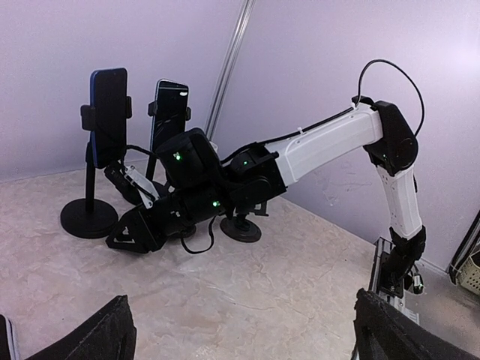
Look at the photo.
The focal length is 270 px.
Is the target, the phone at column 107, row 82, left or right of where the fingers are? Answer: It's left for the phone at column 107, row 82.
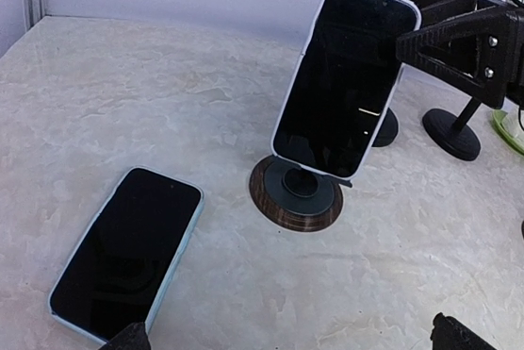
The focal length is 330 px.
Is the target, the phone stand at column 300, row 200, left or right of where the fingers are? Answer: It's right for the phone stand at column 300, row 200.
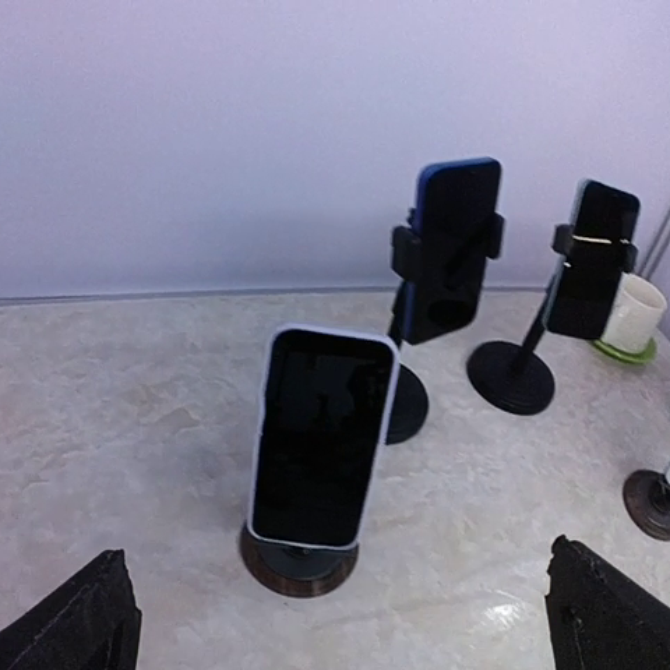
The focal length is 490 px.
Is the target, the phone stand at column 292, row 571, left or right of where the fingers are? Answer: It's left for the phone stand at column 292, row 571.
